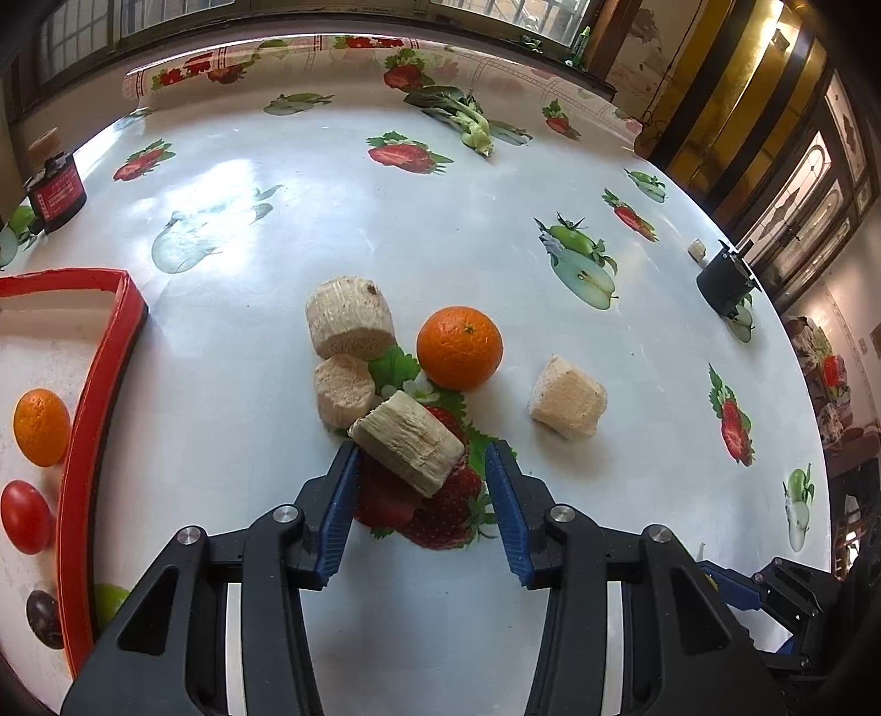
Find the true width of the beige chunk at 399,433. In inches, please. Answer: 0.9 inches
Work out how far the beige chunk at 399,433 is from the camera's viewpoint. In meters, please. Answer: 0.109 meters
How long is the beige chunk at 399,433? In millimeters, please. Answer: 34 millimeters
